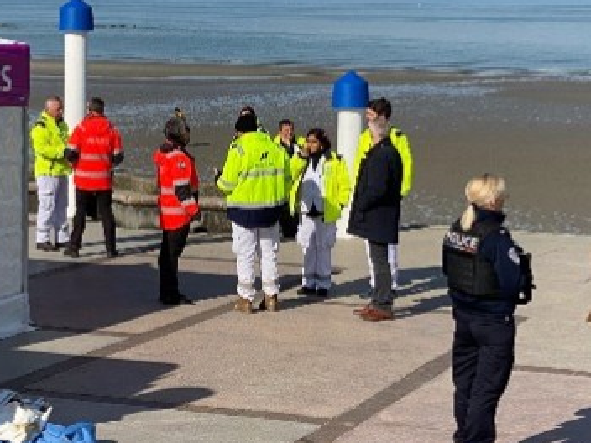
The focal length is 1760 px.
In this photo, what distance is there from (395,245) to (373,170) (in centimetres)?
149

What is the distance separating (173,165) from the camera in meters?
14.5

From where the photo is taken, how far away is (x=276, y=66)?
74.8 meters

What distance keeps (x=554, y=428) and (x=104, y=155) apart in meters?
7.55

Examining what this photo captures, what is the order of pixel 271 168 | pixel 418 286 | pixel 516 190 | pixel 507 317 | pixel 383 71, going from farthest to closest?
pixel 383 71, pixel 516 190, pixel 418 286, pixel 271 168, pixel 507 317

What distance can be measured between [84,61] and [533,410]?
376 inches

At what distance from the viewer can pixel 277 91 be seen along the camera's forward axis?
182 ft

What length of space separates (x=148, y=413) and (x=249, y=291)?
3.88m

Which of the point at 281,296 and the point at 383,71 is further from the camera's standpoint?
the point at 383,71

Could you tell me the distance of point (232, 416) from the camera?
35.5 feet

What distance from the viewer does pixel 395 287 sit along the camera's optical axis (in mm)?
16419

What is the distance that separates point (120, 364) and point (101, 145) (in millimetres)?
5119

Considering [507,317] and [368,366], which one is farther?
[368,366]

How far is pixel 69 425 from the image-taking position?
10.4 metres

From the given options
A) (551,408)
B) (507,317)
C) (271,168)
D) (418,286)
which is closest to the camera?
(507,317)

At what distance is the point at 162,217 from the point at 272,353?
232 centimetres

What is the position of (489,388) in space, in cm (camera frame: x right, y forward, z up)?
(103, 940, -89)

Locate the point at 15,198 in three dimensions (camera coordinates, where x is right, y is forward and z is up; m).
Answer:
(-2.17, 13.59, 0.18)

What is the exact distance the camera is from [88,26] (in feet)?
64.5

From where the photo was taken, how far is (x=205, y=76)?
217 feet

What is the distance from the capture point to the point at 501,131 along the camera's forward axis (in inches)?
1596

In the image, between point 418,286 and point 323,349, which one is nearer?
point 323,349

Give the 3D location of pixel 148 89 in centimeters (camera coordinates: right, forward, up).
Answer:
(-476, 5667, 427)
